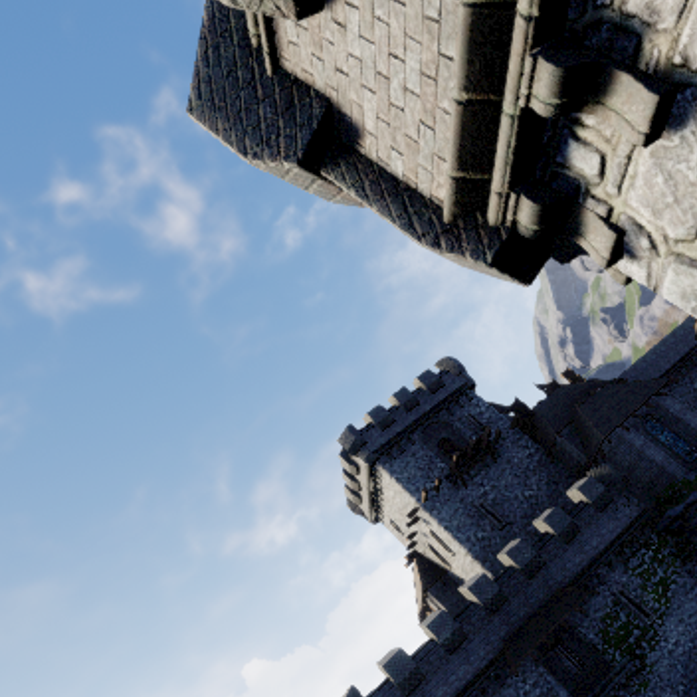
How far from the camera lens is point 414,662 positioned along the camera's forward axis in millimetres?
30323

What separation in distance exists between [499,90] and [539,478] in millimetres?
42341

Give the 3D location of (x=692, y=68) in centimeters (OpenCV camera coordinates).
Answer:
(189, -151, 357)

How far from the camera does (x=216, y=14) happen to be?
6.88 metres

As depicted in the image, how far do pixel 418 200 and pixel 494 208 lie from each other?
0.77 meters

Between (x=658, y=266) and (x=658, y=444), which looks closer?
(x=658, y=266)

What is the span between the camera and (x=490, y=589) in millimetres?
32076

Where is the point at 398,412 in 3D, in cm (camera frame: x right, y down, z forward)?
(395, 510, 4718)

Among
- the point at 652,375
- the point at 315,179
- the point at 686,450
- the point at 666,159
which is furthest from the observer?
the point at 652,375

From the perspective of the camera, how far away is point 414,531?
45.7m

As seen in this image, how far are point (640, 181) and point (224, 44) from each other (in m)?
4.48

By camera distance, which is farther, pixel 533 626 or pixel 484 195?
pixel 533 626

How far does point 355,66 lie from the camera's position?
535cm

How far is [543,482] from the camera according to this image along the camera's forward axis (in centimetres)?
4308

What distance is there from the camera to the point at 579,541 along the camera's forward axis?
1338 inches

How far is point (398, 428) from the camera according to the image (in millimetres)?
46273

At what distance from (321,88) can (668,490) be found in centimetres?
3728

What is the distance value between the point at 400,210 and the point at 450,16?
5.28ft

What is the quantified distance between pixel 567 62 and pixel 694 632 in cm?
3567

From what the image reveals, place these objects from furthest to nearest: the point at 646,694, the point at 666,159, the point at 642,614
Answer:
the point at 642,614 → the point at 646,694 → the point at 666,159

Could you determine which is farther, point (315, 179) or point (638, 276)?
point (315, 179)

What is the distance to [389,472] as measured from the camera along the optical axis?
4453 cm

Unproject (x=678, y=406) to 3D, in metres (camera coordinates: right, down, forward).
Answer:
(21.32, 3.93, 39.54)
